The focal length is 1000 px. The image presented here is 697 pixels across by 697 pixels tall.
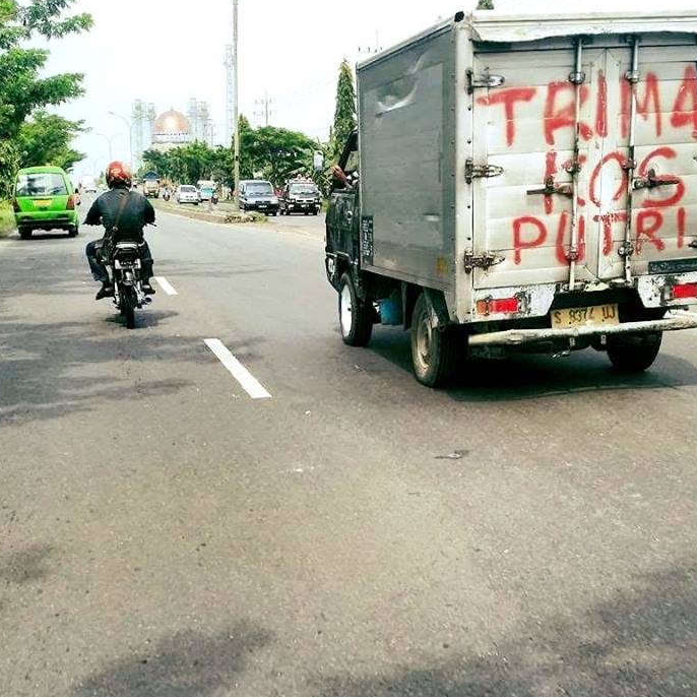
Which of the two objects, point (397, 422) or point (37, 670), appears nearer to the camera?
point (37, 670)

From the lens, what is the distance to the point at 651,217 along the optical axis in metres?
7.46

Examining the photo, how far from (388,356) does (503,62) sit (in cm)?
354

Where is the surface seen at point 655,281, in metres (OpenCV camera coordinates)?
(2.31, -0.50, 7.53)

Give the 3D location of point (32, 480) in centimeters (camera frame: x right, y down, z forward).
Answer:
(-179, 75, 571)

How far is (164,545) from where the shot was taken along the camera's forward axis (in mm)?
4590

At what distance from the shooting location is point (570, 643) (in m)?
3.50

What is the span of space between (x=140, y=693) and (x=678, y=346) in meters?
7.60

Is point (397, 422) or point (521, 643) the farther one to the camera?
point (397, 422)

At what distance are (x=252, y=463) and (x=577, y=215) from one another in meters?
3.08

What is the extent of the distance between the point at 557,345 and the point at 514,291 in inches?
24.0

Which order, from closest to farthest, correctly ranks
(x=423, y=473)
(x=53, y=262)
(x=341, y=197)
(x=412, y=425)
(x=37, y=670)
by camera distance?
1. (x=37, y=670)
2. (x=423, y=473)
3. (x=412, y=425)
4. (x=341, y=197)
5. (x=53, y=262)

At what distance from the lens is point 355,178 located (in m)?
9.92

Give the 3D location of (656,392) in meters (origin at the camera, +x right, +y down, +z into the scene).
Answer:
(2.36, 0.34, 7.66)

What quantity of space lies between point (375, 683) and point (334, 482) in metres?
2.32

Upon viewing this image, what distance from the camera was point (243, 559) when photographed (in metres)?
4.39

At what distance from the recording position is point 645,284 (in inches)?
295

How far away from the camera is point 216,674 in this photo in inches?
132

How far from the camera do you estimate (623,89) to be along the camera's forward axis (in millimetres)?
7214

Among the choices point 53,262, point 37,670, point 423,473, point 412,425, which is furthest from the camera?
point 53,262

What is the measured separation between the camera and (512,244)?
7.18 metres

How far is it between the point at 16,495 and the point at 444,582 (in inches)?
101

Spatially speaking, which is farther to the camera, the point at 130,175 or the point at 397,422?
the point at 130,175
